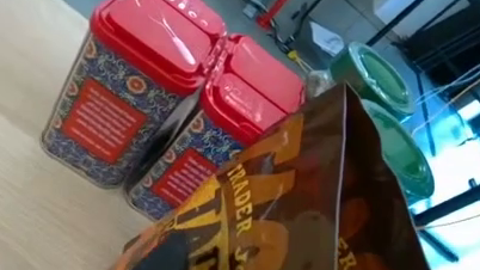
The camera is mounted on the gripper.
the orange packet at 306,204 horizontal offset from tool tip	right: 0.013 m
